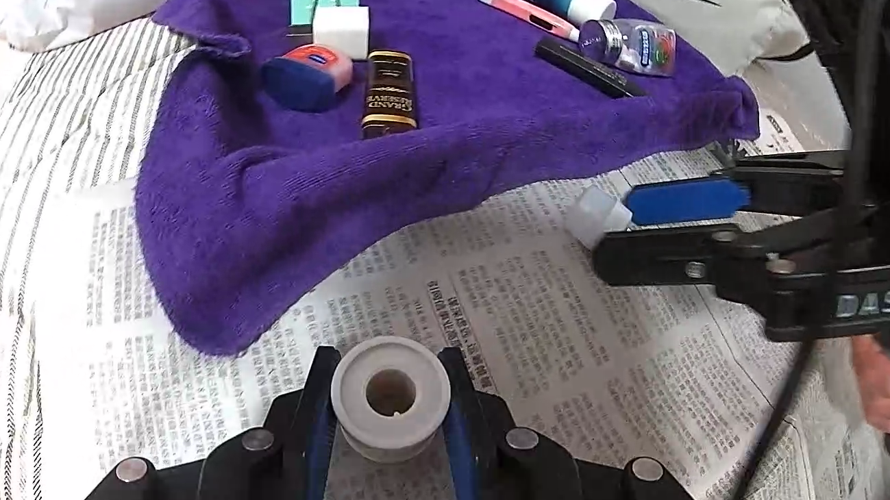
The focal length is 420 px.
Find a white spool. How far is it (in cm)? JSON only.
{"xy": [392, 391], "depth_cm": 10.4}
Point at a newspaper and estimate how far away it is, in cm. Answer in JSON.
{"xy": [673, 375], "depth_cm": 12.9}
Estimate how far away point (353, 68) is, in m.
0.20
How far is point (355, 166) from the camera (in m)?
0.12
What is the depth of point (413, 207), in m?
0.15
